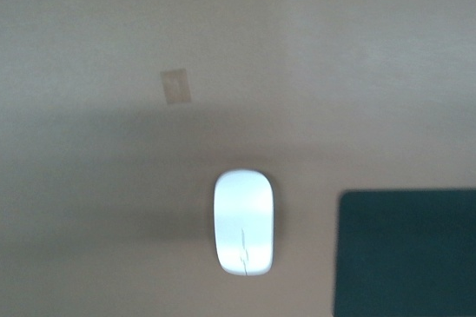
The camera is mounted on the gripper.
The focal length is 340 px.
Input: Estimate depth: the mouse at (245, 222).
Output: 34.2 centimeters from the camera.
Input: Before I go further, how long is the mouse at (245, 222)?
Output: I'd guess 11.4 centimeters.
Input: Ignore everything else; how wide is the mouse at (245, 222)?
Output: Best guess: 6.1 centimeters.
